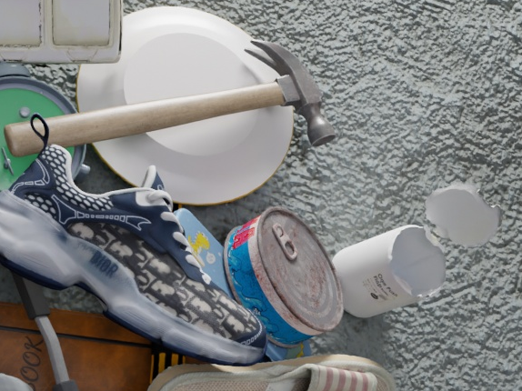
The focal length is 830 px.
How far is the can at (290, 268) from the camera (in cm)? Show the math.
Edge pixels: (248, 221), (317, 335)
Physical span parallel to the image plane ≈ 12.8 cm
Span in pixels = √((317 - 248)² + (335 - 221)²) = 133 px
Distance from the camera = focal length × physical span / span in pixels = 830 × 12.8 / 133 = 79.9 cm
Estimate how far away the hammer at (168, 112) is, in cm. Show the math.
Edge pixels: (3, 128), (326, 118)
Physical span parallel to the image plane ≈ 30.9 cm
Span in pixels = √((326 - 3)² + (128 - 118)²) = 323 px
Distance from the camera = focal length × physical span / span in pixels = 830 × 30.9 / 323 = 79.4 cm
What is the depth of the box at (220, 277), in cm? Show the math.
Edge pixels: (175, 210), (309, 355)
Physical span parallel to the image plane ≈ 18.7 cm
Span in pixels = √((309 - 175)² + (355 - 210)²) = 197 px
Distance from the camera = focal length × physical span / span in pixels = 830 × 18.7 / 197 = 78.8 cm
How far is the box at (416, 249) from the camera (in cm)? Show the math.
Edge pixels: (343, 305), (498, 208)
Physical span parallel to the image plane ≈ 17.9 cm
Span in pixels = √((498 - 343)² + (305 - 208)²) = 183 px
Distance from the camera = focal length × physical span / span in pixels = 830 × 17.9 / 183 = 81.2 cm
